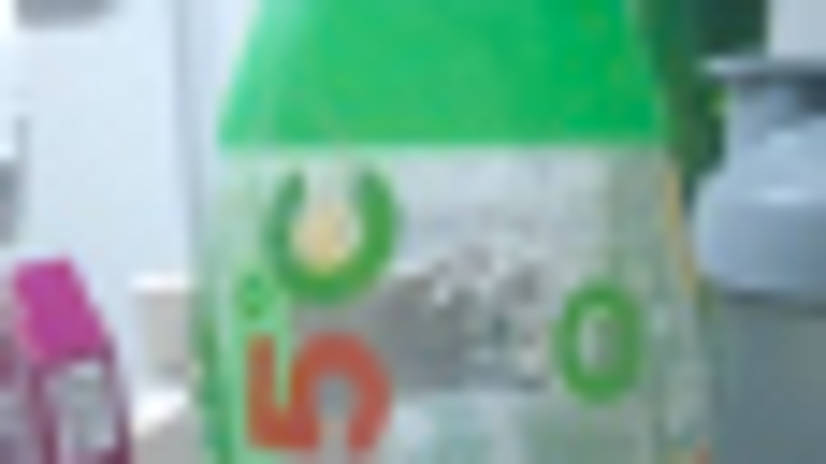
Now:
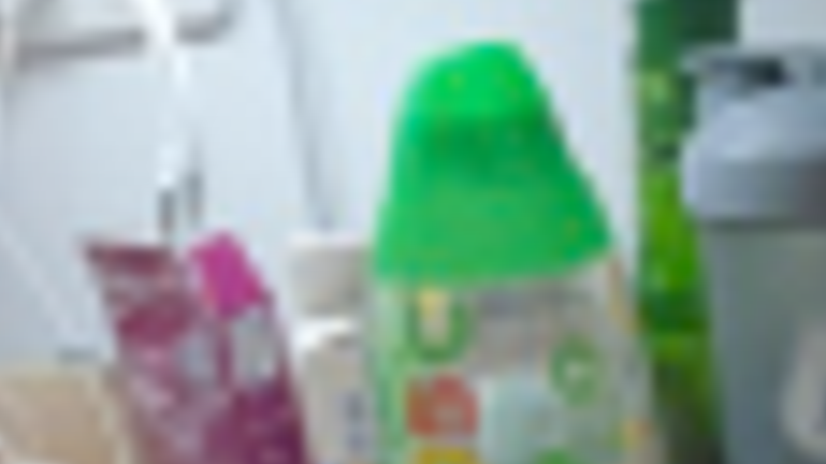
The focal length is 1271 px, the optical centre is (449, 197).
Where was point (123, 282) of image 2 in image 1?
out of view
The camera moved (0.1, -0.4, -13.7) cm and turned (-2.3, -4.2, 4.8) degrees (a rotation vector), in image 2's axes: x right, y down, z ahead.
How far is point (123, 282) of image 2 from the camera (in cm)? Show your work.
In image 1: out of view, so can't triangulate
Depth ≈ 56.7 cm
